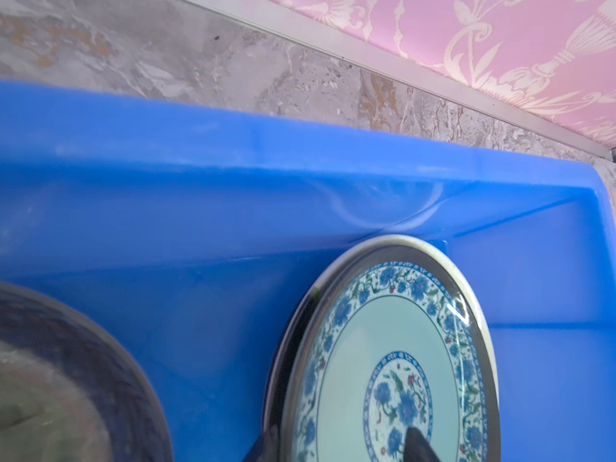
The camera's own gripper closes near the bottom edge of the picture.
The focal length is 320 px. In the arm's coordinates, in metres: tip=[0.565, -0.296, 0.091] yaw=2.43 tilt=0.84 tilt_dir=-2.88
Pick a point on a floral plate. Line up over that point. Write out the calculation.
Floral plate: at (391, 367)
Where the gripper would land: (302, 427)
Offset right in the picture ≈ 0.056 m
Offset up in the picture ≈ 0.015 m
Picture right, in the arm's axes = (cos(yaw), sin(yaw)) = (cos(2.43), sin(2.43)) = (-0.757, 0.653)
Picture up, in the arm's axes = (-sin(yaw), cos(yaw)) = (-0.653, -0.757)
Move = offset right × picture right + offset up × picture up = 0.056 × (-0.757, 0.653) + 0.015 × (-0.653, -0.757) = (-0.052, 0.025) m
Target = tip + move = (0.565, -0.296) + (-0.052, 0.025) = (0.513, -0.271) m
Distance to move = √((-0.052)² + 0.025²) = 0.058 m
Lined up before moving (within 0.02 m)? 0.058 ≥ 0.02, so no
